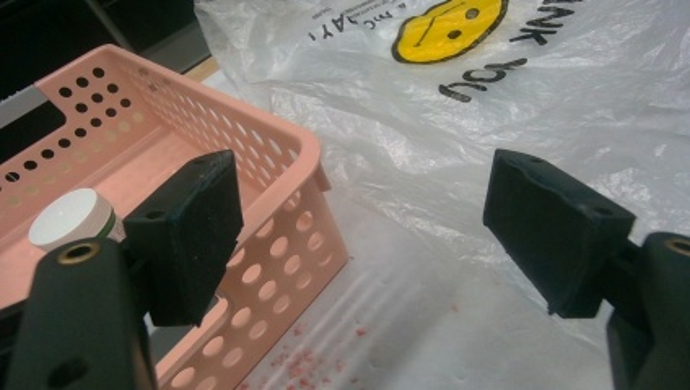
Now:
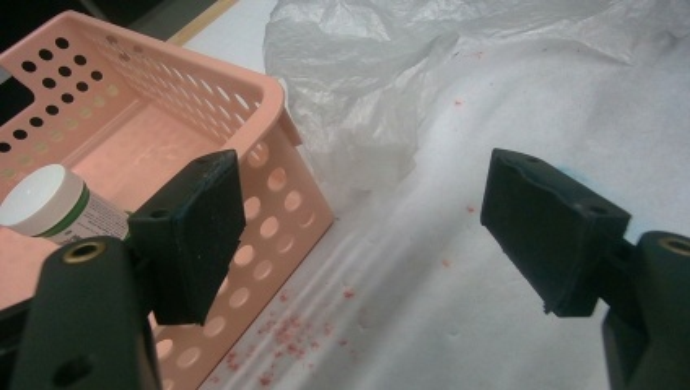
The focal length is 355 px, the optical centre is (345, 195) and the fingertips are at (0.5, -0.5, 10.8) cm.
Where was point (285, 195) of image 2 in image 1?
[309, 236]
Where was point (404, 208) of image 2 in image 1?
[417, 253]
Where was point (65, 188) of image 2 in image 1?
[96, 211]
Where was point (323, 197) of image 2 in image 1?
[340, 237]
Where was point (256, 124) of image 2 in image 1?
[294, 175]
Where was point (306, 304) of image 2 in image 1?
[319, 340]
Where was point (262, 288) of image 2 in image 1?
[279, 322]
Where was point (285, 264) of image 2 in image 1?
[301, 299]
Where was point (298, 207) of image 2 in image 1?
[319, 246]
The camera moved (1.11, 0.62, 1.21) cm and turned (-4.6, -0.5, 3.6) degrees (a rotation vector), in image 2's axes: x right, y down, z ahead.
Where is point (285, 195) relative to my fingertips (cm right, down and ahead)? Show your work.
Match in image 1: (309, 236)
Lens distortion: small
With the camera's turn undone = (309, 236) rotated by (4.6, 0.5, -3.6) degrees = (314, 209)
Parallax in x = 314 − 285 = 29 px
Pixels from centre = 314 − 345 = -31 px
Depth = (focal length × move right − pixels from centre × move ahead) ÷ parallax = (355 × 1.11 − (-31) × 1.21) ÷ 29 = (394.05 − (-37.51)) ÷ 29 = 431.56 ÷ 29 = 14.9 cm
Right of the camera = (x − centre x) × depth ÷ focal length = (285 − 345) × 14.9 ÷ 355 = -2.5 cm
Down from the camera = (y − centre y) × depth ÷ focal length = (195 − 195) × 14.9 ÷ 355 = 0.0 cm
Offset = (right, down, depth) − fingertips = (-2.5, 0.0, 14.9) − (0.5, -0.5, 10.8) = (-3.0, 0.5, 4.1) cm
Between the fingers? no
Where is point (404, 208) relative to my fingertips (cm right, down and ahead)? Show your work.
Match in image 1: (417, 253)
Lens distortion: small
With the camera's turn undone = (417, 253) rotated by (4.6, 0.5, -3.6) degrees = (422, 219)
Parallax in x = 422 − 404 = 18 px
Pixels from centre = 422 − 345 = 77 px
Depth = (focal length × move right − pixels from centre × move ahead) ÷ parallax = (355 × 1.11 − 77 × 1.21) ÷ 18 = (394.05 − 93.17) ÷ 18 = 300.88 ÷ 18 = 16.7 cm
Right of the camera = (x − centre x) × depth ÷ focal length = (404 − 345) × 16.7 ÷ 355 = 2.8 cm
Down from the camera = (y − centre y) × depth ÷ focal length = (208 − 195) × 16.7 ÷ 355 = 0.6 cm
Offset = (right, down, depth) − fingertips = (2.8, 0.6, 16.7) − (0.5, -0.5, 10.8) = (2.3, 1.1, 5.9) cm
Between the fingers? no
